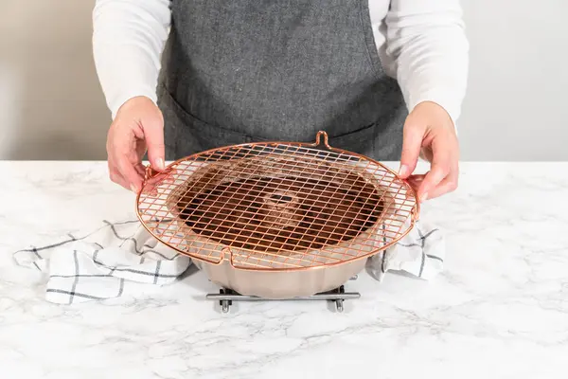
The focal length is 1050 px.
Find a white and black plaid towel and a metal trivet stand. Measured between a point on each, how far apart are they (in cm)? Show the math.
White and black plaid towel: pixel (162, 265), depth ~ 125.7 cm
Metal trivet stand: pixel (325, 296), depth ~ 122.0 cm
Gap in the image plane ~ 19.5 cm
Depth gap = 125.7 - 122.0 = 3.7 cm
Total distance = sqrt(gap in the image plane**2 + depth gap**2) = sqrt(19.5**2 + 3.7**2) = 19.8 cm
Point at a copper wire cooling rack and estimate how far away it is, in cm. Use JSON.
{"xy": [276, 206], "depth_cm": 119.7}
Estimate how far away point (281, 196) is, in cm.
122.6
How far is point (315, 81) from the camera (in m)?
1.524
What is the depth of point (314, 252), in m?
1.118
